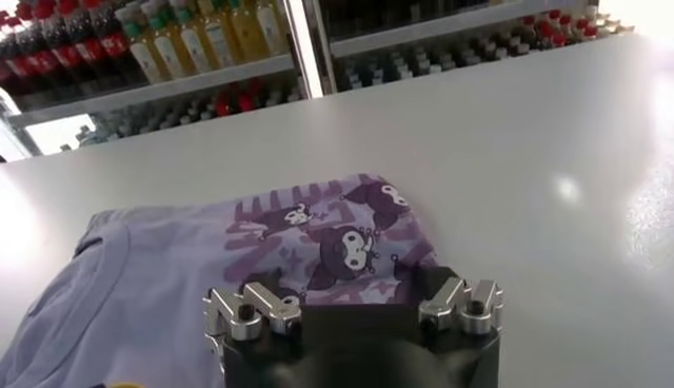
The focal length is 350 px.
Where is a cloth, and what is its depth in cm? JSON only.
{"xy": [326, 240], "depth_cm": 23.0}
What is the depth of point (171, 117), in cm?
116.4
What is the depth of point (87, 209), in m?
0.363
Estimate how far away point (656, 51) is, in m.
0.382
